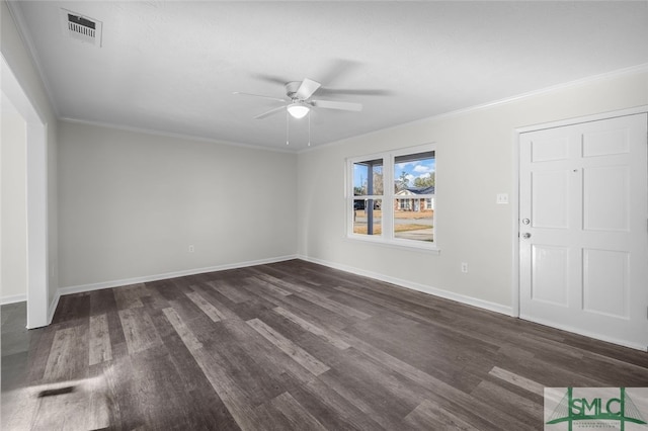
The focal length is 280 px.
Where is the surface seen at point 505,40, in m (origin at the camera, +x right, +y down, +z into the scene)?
(1.35, -1.29, 2.07)

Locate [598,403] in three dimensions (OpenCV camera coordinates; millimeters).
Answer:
(1786, 1220, 1812)

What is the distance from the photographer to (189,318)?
3.15 metres

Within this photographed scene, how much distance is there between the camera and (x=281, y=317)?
3172 millimetres

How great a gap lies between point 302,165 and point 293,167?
229 mm

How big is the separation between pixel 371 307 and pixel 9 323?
4027 mm

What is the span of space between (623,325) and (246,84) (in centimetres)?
423

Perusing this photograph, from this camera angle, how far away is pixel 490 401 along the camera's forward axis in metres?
1.82

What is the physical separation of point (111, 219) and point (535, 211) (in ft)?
18.8

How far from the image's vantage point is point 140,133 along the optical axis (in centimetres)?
451

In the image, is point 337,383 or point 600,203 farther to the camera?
point 600,203

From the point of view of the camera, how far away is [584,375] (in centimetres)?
209

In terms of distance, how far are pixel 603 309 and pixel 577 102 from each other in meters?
2.02

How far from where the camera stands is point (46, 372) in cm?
215

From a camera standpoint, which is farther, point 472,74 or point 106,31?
point 472,74

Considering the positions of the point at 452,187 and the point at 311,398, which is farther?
the point at 452,187

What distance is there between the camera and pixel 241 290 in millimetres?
4117

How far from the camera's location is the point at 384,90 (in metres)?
2.97

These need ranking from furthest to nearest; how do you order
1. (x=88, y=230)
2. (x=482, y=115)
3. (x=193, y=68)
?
(x=88, y=230)
(x=482, y=115)
(x=193, y=68)

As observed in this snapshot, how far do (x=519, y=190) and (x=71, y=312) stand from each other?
17.8 feet

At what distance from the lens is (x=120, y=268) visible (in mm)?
4367

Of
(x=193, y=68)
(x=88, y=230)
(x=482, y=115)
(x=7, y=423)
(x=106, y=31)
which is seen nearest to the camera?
(x=7, y=423)

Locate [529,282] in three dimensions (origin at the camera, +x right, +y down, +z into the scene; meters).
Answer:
(2.29, 0.75, 3.11)
